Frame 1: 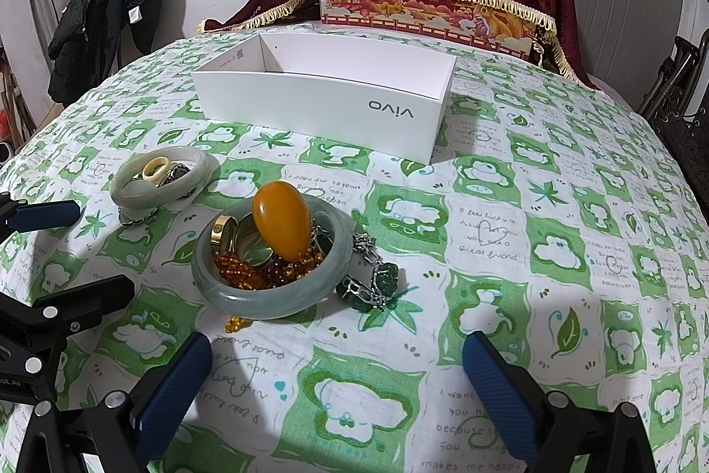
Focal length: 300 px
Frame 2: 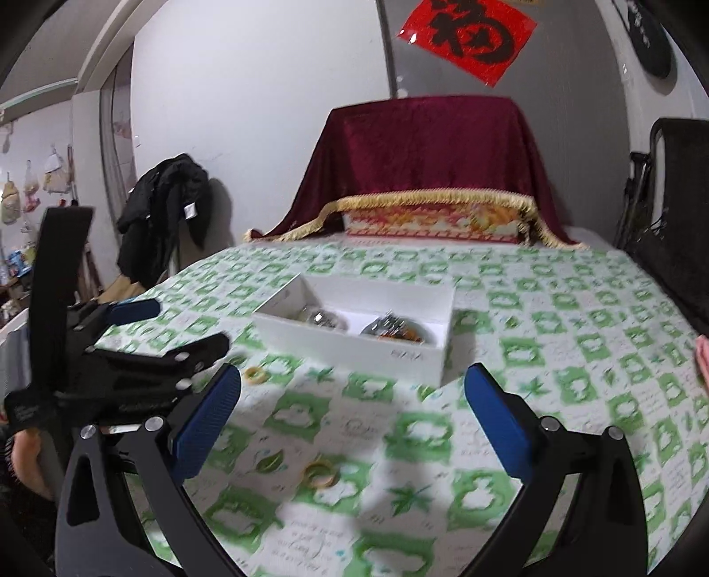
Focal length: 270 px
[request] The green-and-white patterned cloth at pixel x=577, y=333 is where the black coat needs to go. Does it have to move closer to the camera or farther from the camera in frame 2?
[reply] Closer.
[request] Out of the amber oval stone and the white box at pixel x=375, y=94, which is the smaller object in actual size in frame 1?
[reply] The amber oval stone.
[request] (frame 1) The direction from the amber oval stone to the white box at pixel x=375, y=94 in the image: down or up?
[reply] Up.
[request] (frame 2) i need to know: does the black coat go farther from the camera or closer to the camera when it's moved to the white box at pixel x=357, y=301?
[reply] Closer.
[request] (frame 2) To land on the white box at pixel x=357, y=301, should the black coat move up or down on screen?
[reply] Down.
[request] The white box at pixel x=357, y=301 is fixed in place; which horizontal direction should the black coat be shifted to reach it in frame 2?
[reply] Right.
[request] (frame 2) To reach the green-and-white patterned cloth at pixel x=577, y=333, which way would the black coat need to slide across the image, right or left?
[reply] Right.
